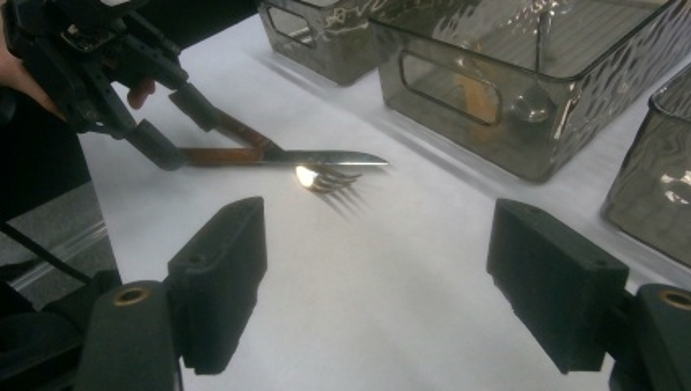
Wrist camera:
| pixel (572, 284) camera depth | 7.0 centimeters |
| nearer of pixel (157, 197) and pixel (466, 149) | Pixel (466, 149) |
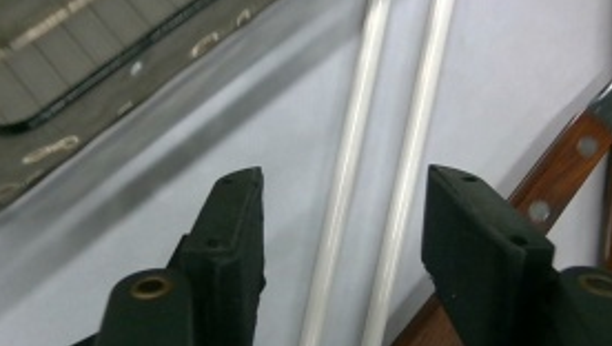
| pixel (76, 54) camera depth | 14.8 centimeters |
| nearer of pixel (54, 72) and pixel (539, 304) | Pixel (539, 304) |
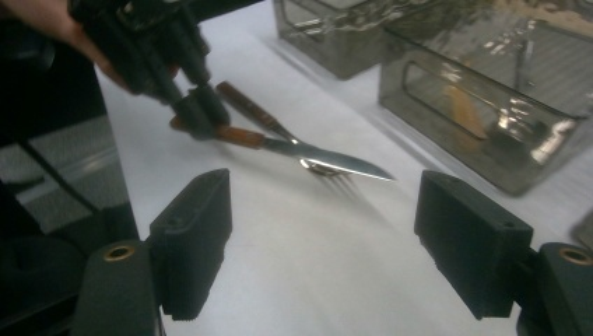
| pixel (469, 38) camera depth | 32.5 centimeters |
| nearer of pixel (147, 175) and pixel (571, 233) | Pixel (571, 233) |
